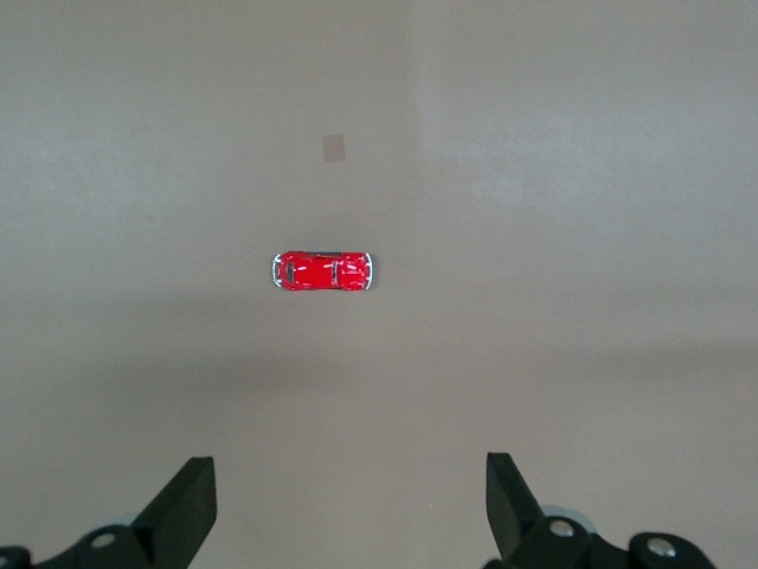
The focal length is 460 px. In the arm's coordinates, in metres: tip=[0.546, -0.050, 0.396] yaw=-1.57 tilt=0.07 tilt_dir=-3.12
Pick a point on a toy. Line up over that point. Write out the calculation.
Toy: pixel (322, 270)
Spot straight below the gripper: (373, 287)
Offset right in the picture ≈ -0.058 m
Offset up in the picture ≈ 0.024 m
Picture right, in the arm's axes = (cos(yaw), sin(yaw)) = (cos(-1.57), sin(-1.57)) = (0.001, -1.000)
Picture up, in the arm's axes = (-sin(yaw), cos(yaw)) = (1.000, 0.001)
Move = offset right · picture right + offset up · picture up = -0.058 · (0.001, -1.000) + 0.024 · (1.000, 0.001) = (0.024, 0.058) m
New position = tip + move = (0.546, -0.050) + (0.024, 0.058) = (0.570, 0.008) m
Distance to move = √(0.024² + 0.058²) = 0.063 m
Already lined up (within 0.02 m)? 0.063 ≥ 0.02, so no
